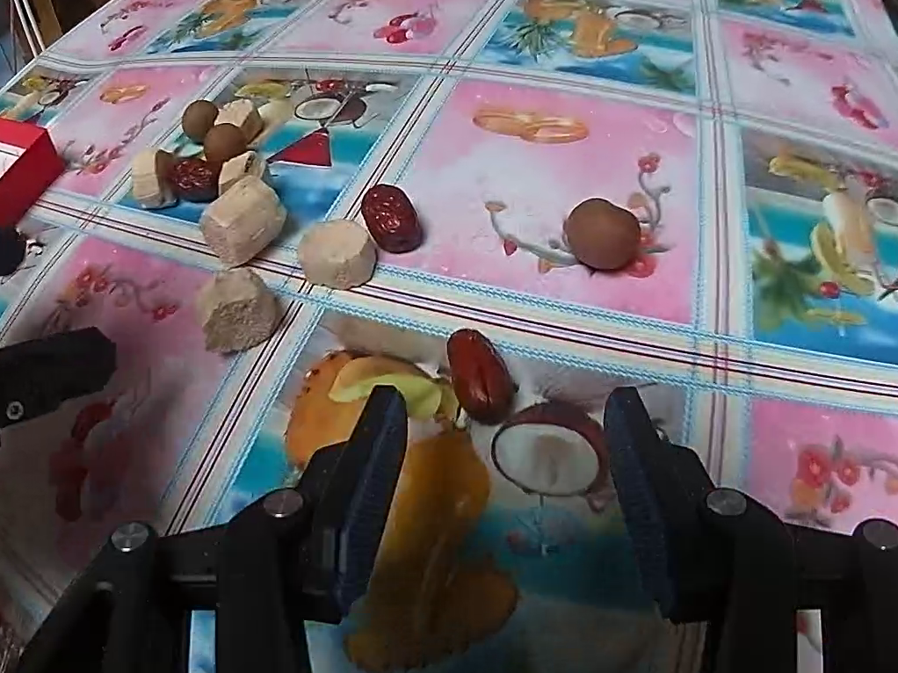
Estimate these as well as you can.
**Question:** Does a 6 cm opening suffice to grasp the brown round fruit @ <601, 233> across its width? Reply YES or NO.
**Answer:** YES

